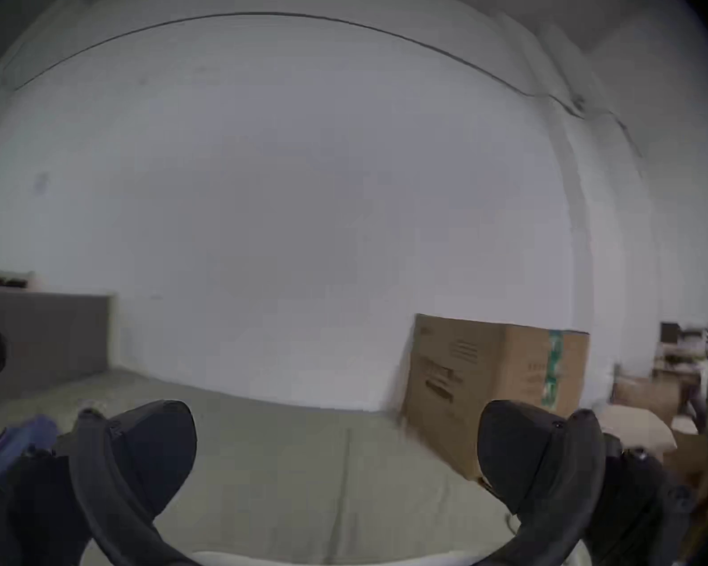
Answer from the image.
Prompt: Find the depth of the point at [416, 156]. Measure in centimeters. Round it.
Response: 126 cm

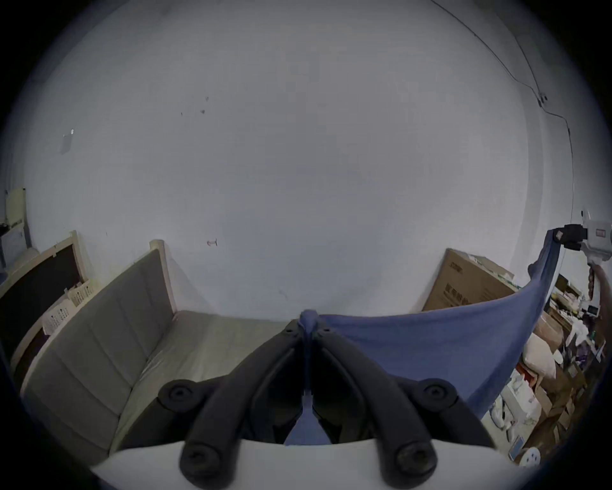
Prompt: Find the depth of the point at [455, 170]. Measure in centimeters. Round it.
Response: 71 cm

